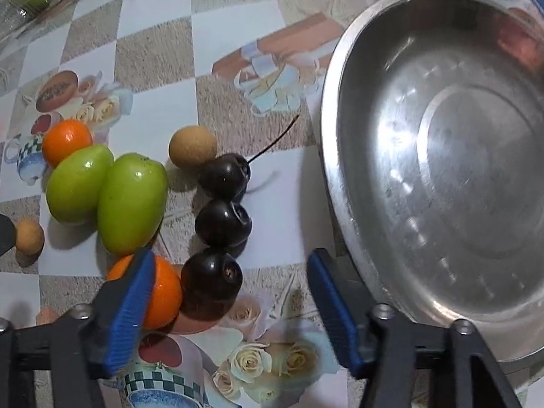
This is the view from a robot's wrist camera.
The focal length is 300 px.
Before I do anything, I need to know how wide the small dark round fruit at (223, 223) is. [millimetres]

27 mm

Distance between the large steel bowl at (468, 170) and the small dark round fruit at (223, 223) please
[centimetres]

14.5 cm

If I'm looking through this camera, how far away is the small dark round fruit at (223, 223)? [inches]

5.4 in

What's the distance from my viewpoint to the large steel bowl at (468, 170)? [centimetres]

13.3 cm

